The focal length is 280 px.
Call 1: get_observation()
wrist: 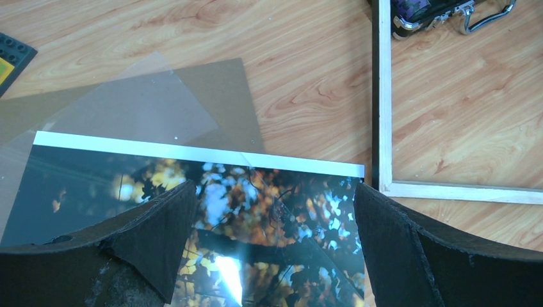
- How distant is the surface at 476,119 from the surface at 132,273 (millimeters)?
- 443 millimeters.
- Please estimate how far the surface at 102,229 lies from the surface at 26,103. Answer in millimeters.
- 361 millimeters.
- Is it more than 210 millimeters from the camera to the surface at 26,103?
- Yes.
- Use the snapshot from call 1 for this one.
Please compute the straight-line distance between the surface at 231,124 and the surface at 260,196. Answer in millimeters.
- 97 millimeters.
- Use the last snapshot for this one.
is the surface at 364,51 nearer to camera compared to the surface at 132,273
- No.
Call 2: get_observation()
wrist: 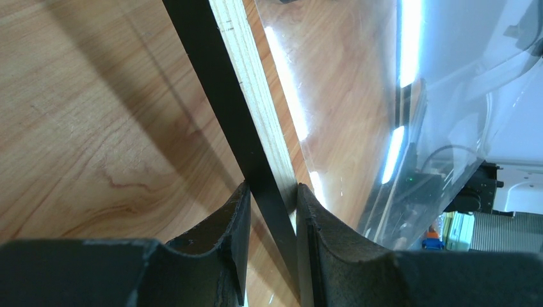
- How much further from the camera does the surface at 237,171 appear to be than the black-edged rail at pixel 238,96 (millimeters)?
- 77 millimeters.
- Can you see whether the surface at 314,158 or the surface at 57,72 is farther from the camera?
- The surface at 314,158.
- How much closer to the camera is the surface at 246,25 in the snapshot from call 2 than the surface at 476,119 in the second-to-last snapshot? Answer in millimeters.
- 283 millimeters.
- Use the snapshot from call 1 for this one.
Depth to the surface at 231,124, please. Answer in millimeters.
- 346 millimeters.
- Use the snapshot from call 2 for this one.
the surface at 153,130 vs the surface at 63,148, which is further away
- The surface at 153,130.
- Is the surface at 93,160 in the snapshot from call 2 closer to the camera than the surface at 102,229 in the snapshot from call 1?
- No.
